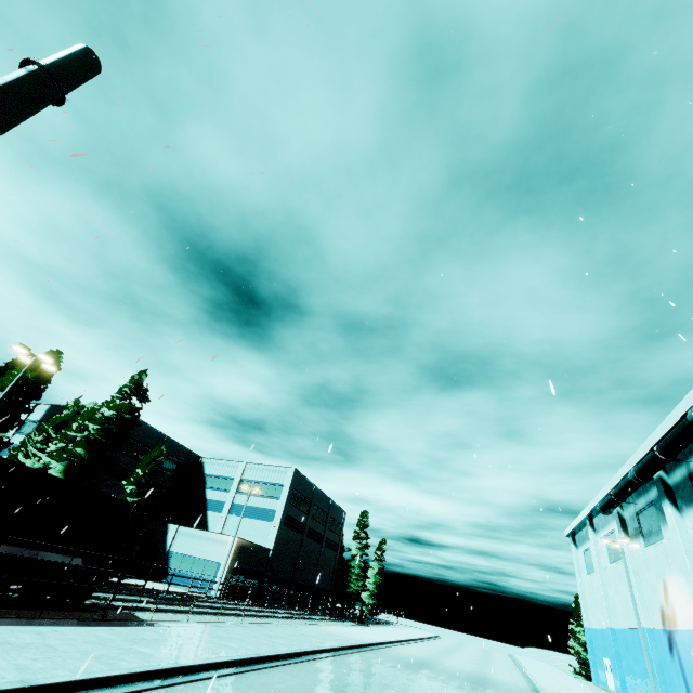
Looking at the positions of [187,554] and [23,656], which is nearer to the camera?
[23,656]

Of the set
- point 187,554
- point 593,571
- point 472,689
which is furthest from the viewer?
point 593,571

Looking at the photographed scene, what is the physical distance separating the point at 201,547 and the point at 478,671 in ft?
90.8

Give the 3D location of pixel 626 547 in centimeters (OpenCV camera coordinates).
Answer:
(2447, 1756, 3030)

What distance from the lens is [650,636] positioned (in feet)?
87.9

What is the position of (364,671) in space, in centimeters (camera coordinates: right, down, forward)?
(88, 1598, 1702)

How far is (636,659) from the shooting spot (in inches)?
1178

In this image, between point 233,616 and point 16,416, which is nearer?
point 233,616

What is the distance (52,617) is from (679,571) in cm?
3493

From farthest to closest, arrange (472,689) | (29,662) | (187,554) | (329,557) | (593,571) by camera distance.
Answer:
(329,557) → (593,571) → (187,554) → (472,689) → (29,662)

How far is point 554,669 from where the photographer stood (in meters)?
45.0

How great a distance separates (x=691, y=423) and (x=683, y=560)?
32.8 feet

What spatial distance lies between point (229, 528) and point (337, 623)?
1770 cm

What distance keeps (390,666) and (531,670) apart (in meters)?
26.5

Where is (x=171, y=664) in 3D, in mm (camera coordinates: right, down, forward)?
(-5039, 9158, 9984)

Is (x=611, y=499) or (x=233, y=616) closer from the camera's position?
(x=233, y=616)

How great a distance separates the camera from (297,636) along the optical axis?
833 inches

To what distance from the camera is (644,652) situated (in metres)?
22.5

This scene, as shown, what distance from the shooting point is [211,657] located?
1178cm

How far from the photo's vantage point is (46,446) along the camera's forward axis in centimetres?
3058

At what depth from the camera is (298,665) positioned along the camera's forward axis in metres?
15.1

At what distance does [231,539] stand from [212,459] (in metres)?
18.7

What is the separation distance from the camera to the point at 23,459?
79.8 ft
